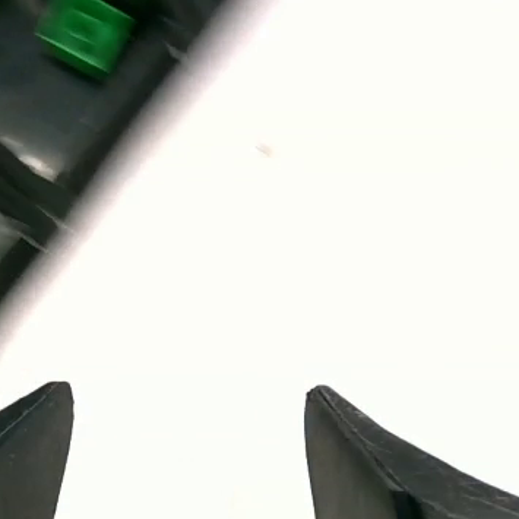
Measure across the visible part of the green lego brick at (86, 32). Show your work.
True size ≈ 3.9 cm
Endpoints: (48, 13), (121, 50)
Size in the image = √((121 − 48)² + (50 − 13)²) = 82 px
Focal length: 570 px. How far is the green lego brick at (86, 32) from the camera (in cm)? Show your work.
Distance from the camera = focal length × true size ÷ size in the image = 570 × 3.9 ÷ 82 = 27.1 cm
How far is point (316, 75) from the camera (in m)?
0.337
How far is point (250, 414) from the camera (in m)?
0.341
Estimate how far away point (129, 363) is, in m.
0.326
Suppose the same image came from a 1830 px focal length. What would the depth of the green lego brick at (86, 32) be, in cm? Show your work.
Distance from the camera = focal length × true size ÷ size in the image = 1830 × 3.9 ÷ 82 = 87.0 cm
